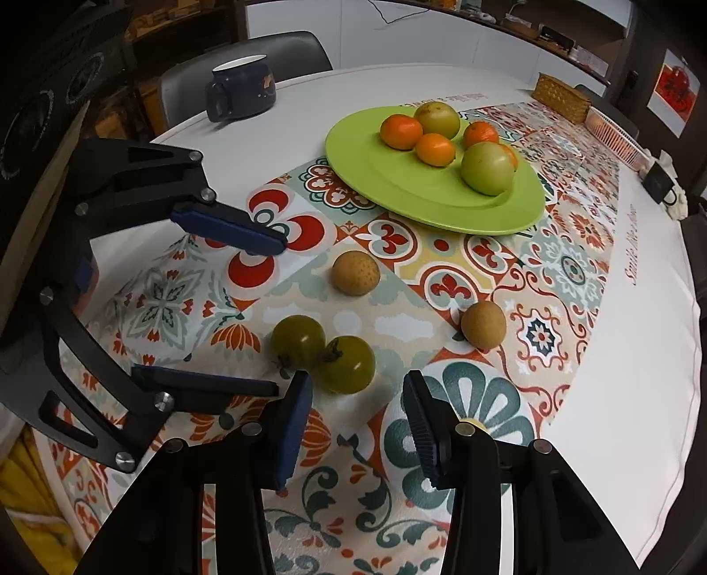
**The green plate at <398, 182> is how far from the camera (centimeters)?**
Roughly 21.5 cm.

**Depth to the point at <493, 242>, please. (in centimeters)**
Roughly 19.6 cm.

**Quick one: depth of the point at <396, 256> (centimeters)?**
Roughly 18.4 cm.

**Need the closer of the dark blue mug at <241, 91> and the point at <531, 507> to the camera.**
The point at <531, 507>.

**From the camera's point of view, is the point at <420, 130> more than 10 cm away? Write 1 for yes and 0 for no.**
1

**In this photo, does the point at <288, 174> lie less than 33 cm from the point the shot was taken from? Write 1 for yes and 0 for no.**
1

